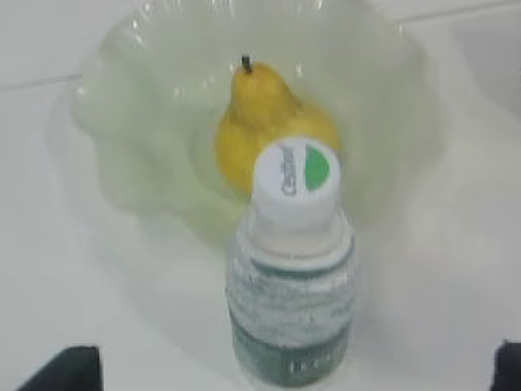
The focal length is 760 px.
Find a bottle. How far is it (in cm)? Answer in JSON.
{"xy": [292, 255], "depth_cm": 28.9}
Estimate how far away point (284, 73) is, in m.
0.53
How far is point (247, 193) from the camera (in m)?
0.46
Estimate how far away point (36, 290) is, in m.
0.44
